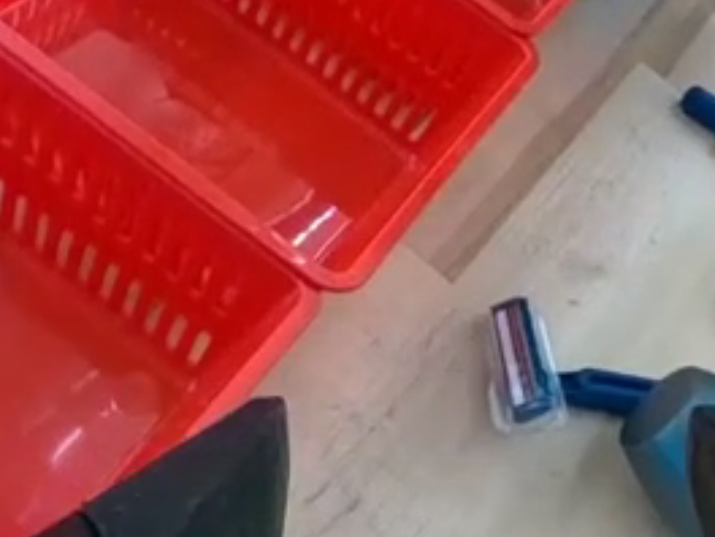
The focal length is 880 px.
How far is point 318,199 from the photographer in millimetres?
272

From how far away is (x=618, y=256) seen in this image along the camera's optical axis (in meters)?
0.304

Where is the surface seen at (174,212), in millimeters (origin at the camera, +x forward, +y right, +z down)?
(194, -39, -12)

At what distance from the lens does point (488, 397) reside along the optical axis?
0.847ft

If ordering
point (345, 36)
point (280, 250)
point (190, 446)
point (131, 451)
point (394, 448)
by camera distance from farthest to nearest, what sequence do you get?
point (345, 36) > point (394, 448) > point (131, 451) > point (280, 250) > point (190, 446)

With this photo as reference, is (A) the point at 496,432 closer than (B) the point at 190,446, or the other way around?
(B) the point at 190,446

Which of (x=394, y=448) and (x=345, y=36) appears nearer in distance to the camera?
(x=394, y=448)

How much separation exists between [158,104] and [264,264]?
4.05 inches

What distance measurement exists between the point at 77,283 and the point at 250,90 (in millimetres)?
89

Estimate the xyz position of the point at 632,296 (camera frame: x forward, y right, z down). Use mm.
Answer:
(296, 95, 10)

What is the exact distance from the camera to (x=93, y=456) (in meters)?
0.211

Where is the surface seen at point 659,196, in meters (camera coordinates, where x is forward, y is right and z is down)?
(0.326, 0.114, -0.027)

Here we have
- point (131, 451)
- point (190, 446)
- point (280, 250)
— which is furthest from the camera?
point (131, 451)

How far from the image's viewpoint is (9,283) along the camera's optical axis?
0.226 m

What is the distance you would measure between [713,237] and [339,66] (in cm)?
15.5

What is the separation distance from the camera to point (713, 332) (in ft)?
0.987

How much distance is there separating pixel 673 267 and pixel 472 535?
133 mm

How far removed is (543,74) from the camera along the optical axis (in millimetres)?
337

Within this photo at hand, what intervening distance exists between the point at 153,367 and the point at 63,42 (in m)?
0.108

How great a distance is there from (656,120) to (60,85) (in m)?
0.242

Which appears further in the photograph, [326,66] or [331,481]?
[326,66]

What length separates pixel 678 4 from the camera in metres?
0.393

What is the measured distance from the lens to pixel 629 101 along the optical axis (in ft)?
1.139
